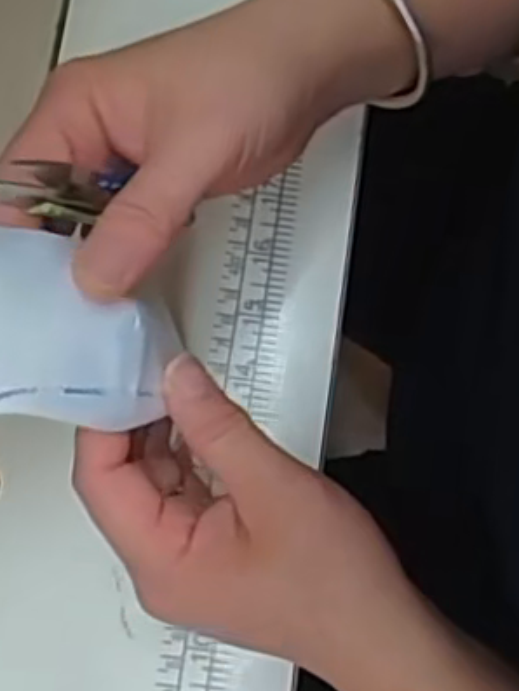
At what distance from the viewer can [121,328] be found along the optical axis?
29.6 centimetres

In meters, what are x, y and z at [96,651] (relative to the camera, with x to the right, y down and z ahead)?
(-0.059, 0.112, 0.371)

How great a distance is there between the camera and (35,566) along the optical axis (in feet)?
1.237

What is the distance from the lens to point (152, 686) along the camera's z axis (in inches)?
14.47

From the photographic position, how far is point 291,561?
11.83 inches

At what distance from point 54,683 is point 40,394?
140mm

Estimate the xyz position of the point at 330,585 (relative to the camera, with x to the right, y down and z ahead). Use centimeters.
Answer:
(2.1, 7.2, 30.0)

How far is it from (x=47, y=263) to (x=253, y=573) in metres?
0.108

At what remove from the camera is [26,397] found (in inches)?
10.97

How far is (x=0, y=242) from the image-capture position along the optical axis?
288 mm

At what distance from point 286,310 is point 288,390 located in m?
0.033

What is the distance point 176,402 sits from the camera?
312mm

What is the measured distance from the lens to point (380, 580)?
30.6 centimetres

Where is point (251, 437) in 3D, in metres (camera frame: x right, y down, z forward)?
(-0.002, 0.029, 0.312)

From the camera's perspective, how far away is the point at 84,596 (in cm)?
37.5
